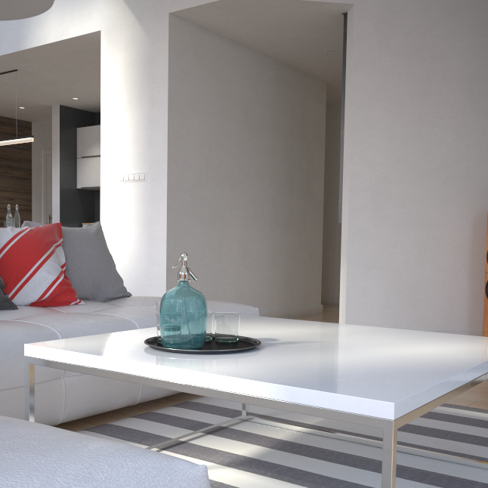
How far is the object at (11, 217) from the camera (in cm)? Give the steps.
Edge pixels: (17, 204), (17, 227)
Real size ~ 23.7 cm
Size in pixels = 227 - 204 = 23 px
Focal length ~ 670 px
Distance from the camera = focal length * real size / size in pixels = 670 * 23.7 / 23 = 690.4 cm
